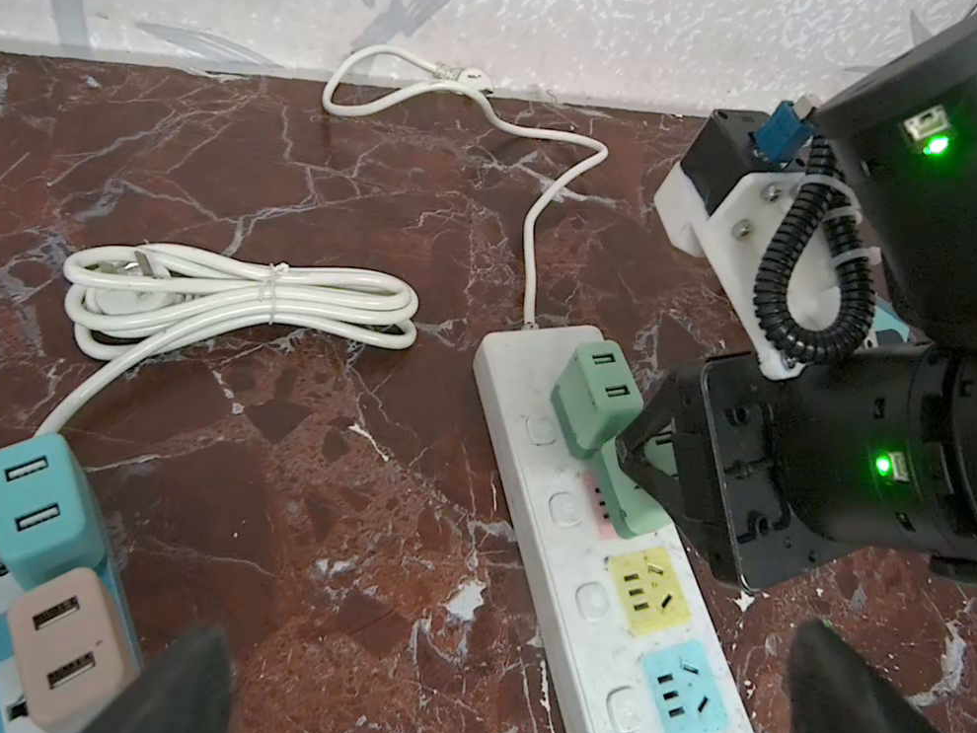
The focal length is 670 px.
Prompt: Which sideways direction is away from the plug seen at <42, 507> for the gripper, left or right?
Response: right

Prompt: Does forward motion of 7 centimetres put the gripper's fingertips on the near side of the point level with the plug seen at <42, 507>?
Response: yes

